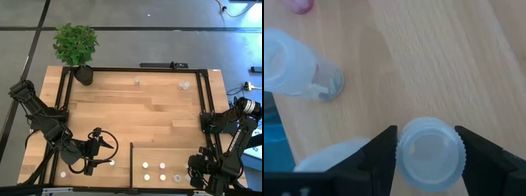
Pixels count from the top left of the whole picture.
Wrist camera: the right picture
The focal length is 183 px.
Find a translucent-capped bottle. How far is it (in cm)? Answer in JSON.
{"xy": [430, 153], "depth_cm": 8.2}
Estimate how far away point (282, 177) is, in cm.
3.4
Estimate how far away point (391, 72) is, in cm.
15.1
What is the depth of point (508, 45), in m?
0.15
